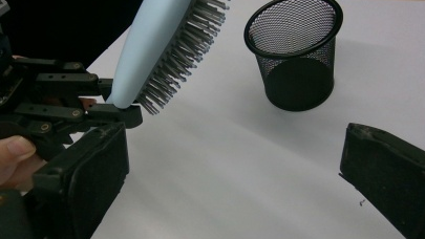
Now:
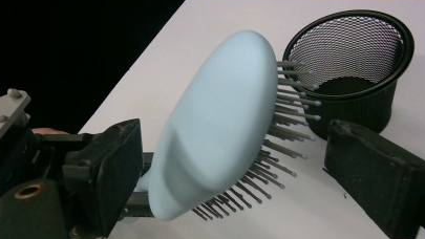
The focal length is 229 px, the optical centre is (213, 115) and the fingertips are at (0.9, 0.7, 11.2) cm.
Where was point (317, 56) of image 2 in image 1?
[274, 33]
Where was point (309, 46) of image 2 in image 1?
[266, 22]
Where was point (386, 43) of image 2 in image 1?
[327, 20]
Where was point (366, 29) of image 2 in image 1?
[313, 9]
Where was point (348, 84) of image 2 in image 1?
[301, 62]
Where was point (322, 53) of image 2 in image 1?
[278, 31]
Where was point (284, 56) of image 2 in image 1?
[245, 31]
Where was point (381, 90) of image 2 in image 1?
[322, 48]
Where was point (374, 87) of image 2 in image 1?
[316, 45]
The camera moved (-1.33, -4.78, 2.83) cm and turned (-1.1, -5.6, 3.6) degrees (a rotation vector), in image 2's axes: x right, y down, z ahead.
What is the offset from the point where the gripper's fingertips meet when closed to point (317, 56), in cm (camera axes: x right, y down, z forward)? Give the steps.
In image 1: (274, 33)
Lens distortion: small
Without the rotation = (274, 33) rotated by (1.1, 5.6, -3.6) degrees = (294, 21)
Shift in y = 21 - 56 = -35 px
Pixels from centre = 21 - 115 = -94 px
Depth = (focal length * move down - pixels from centre * move ahead) / shift = (229 * (-4.78) - (-94) * 2.83) / (-35) = (-1094.62 - (-266.02)) / (-35) = -828.6 / (-35) = 23.7 cm
Right of the camera = (x - centre x) * depth / focal length = (317 - 213) * 23.7 / 229 = 10.8 cm
Down from the camera = (y - centre y) * depth / focal length = (56 - 115) * 23.7 / 229 = -6.1 cm
Offset = (right, down, depth) - fingertips = (10.8, -6.1, 23.7) - (0.9, 0.7, 11.2) = (9.9, -6.8, 12.5) cm
Between the fingers? no
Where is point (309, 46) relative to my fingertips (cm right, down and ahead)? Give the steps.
In image 1: (266, 22)
Lens distortion: small
Without the rotation = (266, 22) rotated by (1.1, 5.6, -3.6) degrees = (284, 10)
Shift in y = 10 - 46 = -36 px
Pixels from centre = 10 - 115 = -105 px
Depth = (focal length * move down - pixels from centre * move ahead) / shift = (229 * (-4.78) - (-105) * 2.83) / (-36) = (-1094.62 - (-297.15)) / (-36) = -797.47 / (-36) = 22.2 cm
Right of the camera = (x - centre x) * depth / focal length = (309 - 213) * 22.2 / 229 = 9.3 cm
Down from the camera = (y - centre y) * depth / focal length = (46 - 115) * 22.2 / 229 = -6.7 cm
Offset = (right, down, depth) - fingertips = (9.3, -6.7, 22.2) - (0.9, 0.7, 11.2) = (8.4, -7.4, 11.0) cm
Between the fingers? no
